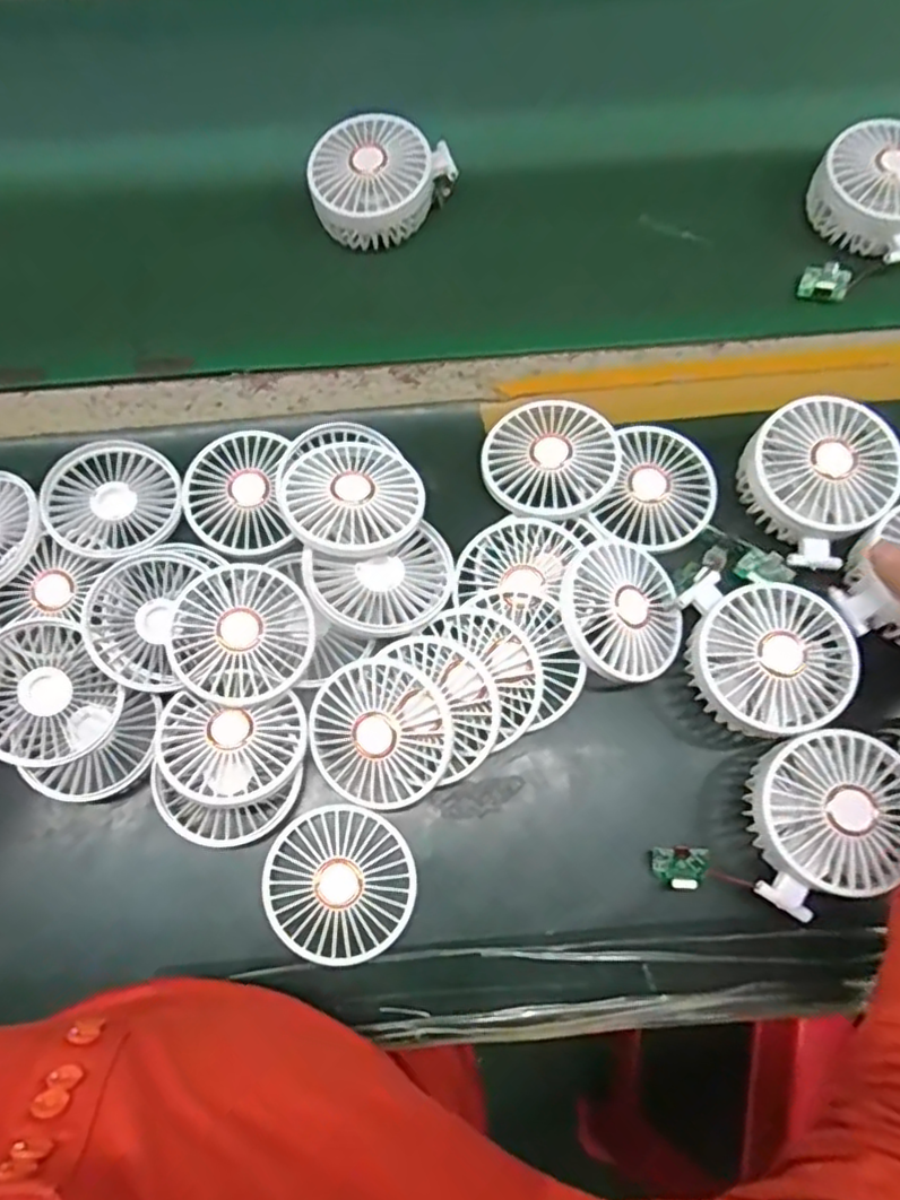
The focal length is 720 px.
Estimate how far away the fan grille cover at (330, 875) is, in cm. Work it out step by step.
Opposite edges: (339, 803), (339, 967)
Physical size ≈ 9.6 cm
Apparent size = 967 - 803 = 164 px
Distance from the camera = focal length · physical size / apparent size = 720 · 9.6 / 164 = 42.1 cm
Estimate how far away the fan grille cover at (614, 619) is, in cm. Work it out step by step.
Opposite edges: (616, 538), (617, 683)
Physical size ≈ 8.7 cm
Apparent size = √((617 - 616)² + (683 - 538)²) = 145 px
Distance from the camera = focal length · physical size / apparent size = 720 · 8.7 / 145 = 43.2 cm
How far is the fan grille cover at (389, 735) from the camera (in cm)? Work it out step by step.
Opposite edges: (377, 657), (377, 811)
Physical size ≈ 9.1 cm
Apparent size = 811 - 657 = 154 px
Distance from the camera = focal length · physical size / apparent size = 720 · 9.1 / 154 = 42.5 cm
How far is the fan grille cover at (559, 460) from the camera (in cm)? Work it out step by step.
Opposite edges: (480, 460), (621, 460)
Physical size ≈ 9.3 cm
Apparent size = 621 - 480 = 141 px
Distance from the camera = focal length · physical size / apparent size = 720 · 9.3 / 141 = 47.5 cm
